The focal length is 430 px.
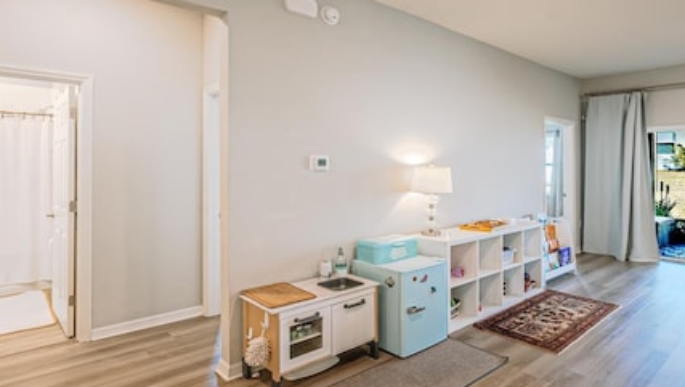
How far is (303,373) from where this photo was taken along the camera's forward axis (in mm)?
2783

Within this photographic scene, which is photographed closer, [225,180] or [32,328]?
[225,180]

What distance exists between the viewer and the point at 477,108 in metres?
4.34

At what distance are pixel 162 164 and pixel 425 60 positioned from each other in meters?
2.44

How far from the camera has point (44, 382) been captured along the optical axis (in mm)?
2894

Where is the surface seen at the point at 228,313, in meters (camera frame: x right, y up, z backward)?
(-0.67, -0.72, -2.80)

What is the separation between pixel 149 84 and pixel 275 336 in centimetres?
238

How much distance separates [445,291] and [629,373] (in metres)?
1.28

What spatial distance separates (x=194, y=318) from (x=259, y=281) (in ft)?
4.49

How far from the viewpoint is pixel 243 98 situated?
9.10ft

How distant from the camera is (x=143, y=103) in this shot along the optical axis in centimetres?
371

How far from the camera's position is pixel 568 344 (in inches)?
119

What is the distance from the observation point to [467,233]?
12.1 feet

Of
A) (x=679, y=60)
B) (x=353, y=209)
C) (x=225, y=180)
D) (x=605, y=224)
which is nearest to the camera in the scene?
(x=225, y=180)

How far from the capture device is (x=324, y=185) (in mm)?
3173

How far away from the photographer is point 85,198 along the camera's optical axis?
347cm

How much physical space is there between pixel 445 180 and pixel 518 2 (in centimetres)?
157

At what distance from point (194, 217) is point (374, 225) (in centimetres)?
164

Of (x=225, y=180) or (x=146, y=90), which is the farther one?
(x=146, y=90)

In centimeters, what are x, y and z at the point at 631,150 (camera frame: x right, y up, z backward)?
(384, 57, -526)

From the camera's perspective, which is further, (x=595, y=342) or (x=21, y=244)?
(x=21, y=244)

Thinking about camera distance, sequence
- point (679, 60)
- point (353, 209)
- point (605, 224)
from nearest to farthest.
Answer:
point (353, 209) → point (679, 60) → point (605, 224)

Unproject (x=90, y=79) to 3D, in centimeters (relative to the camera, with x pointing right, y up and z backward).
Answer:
(-185, 86, -345)
